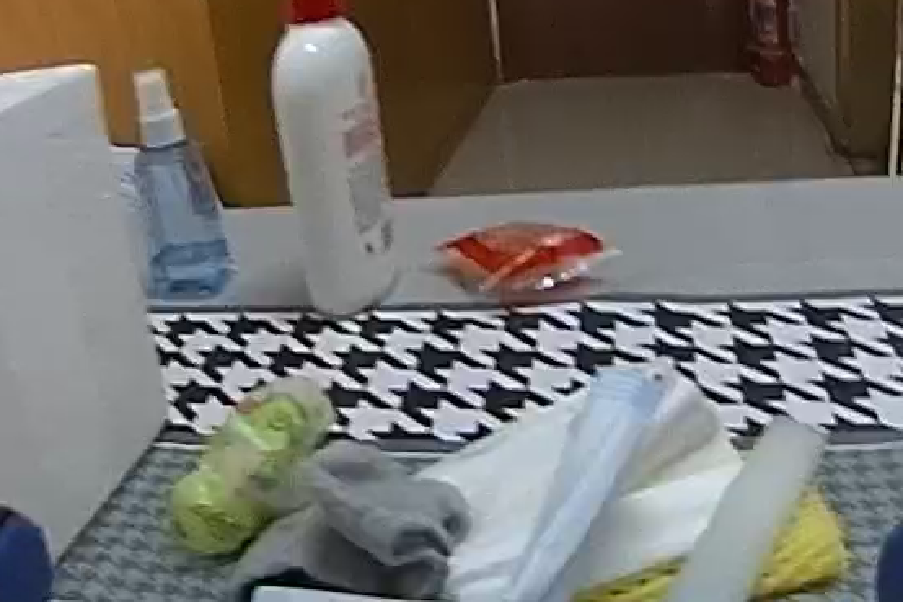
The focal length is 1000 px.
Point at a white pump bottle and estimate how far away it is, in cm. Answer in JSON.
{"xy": [334, 180], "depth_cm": 48.5}
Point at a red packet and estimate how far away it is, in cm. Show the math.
Location: (522, 256)
Edge pixels: (444, 261), (599, 261)
Apparent size = 599 - 444 = 155 px
Real size ~ 8.4 cm
Distance = focal length * real size / apparent size = 1000 * 8.4 / 155 = 54.2 cm
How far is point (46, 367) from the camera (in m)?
0.335
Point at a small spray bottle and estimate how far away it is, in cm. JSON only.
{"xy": [176, 204], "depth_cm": 54.4}
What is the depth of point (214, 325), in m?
0.518
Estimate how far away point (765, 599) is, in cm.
28.6
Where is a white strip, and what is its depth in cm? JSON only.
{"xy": [742, 542], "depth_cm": 28.4}
